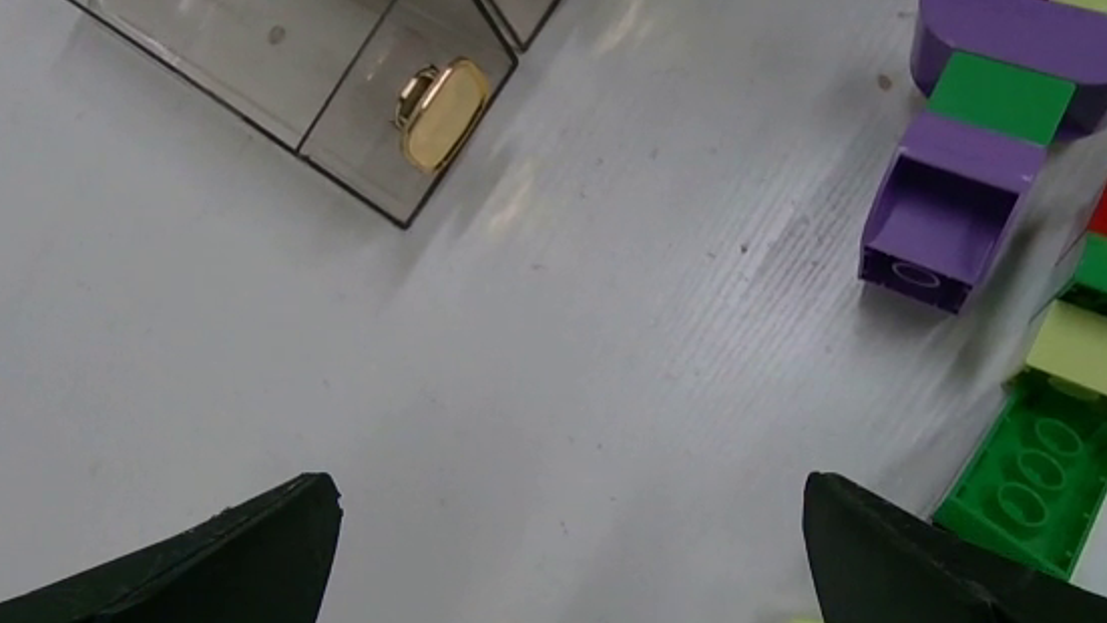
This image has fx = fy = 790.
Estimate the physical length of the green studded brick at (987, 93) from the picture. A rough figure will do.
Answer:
0.03 m
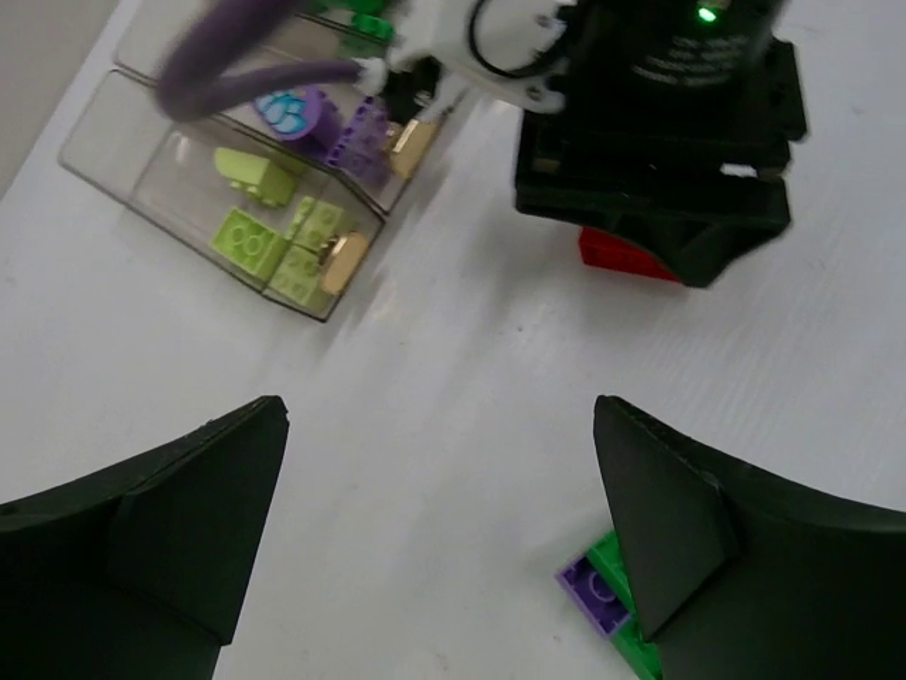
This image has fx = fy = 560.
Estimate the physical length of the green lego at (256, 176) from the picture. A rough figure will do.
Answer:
0.06 m
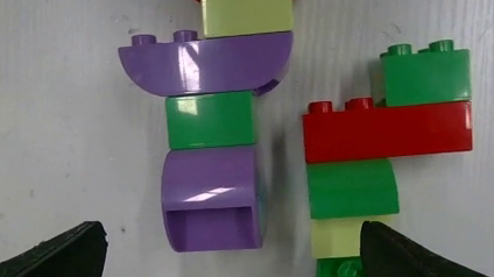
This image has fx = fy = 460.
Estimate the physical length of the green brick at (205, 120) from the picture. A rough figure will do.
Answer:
0.03 m
